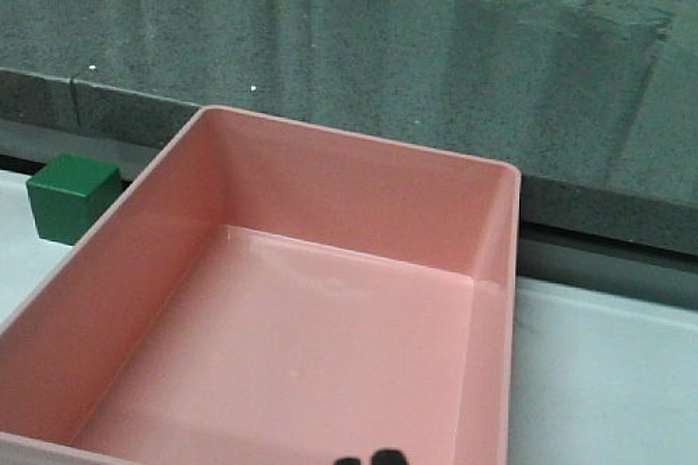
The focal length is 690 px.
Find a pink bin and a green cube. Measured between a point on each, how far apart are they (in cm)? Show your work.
Pink bin: pixel (289, 300), depth ≈ 51.0 cm
Green cube: pixel (76, 187), depth ≈ 50.7 cm
Gap in the image plane ≈ 17.6 cm
Depth gap = 51.0 − 50.7 = 0.3 cm
Total distance = √(gap in the image plane² + depth gap²) = √(17.6² + 0.3²) = 17.6 cm
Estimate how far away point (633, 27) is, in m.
0.813
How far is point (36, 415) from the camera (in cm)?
35.6
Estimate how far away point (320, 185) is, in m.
0.531
